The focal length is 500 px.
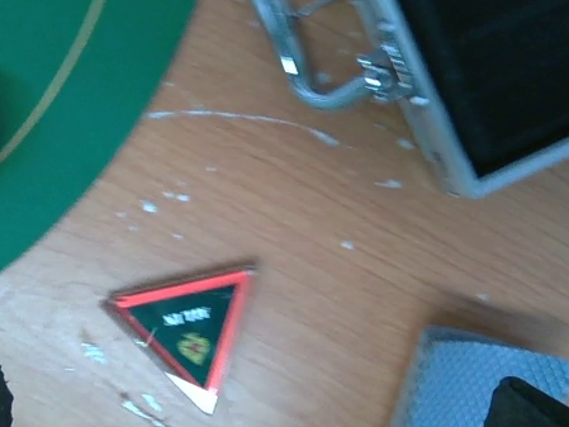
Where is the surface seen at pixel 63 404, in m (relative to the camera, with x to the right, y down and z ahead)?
(-0.101, 0.088, 0.218)

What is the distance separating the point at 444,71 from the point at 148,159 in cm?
12.1

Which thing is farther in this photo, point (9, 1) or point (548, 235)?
point (548, 235)

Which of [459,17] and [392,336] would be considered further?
[392,336]

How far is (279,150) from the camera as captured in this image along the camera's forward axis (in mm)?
213

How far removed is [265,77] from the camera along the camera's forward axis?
0.209 meters

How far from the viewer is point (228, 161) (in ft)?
0.695

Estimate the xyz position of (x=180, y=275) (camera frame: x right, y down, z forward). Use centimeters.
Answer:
(-4.6, 2.7, 21.5)

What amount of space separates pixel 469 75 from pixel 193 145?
110mm

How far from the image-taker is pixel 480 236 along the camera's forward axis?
0.222m

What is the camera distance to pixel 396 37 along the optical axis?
180 millimetres

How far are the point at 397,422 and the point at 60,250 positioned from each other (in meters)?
0.162

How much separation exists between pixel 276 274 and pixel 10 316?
121 mm

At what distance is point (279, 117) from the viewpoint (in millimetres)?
211

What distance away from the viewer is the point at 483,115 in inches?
7.42

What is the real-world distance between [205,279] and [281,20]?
0.111m

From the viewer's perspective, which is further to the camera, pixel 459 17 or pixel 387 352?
pixel 387 352

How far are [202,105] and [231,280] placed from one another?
7.5 centimetres

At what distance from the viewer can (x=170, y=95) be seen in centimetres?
20.7

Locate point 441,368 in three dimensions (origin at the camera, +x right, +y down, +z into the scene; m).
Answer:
(0.060, 0.059, 0.194)

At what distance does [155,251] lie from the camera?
0.701 ft
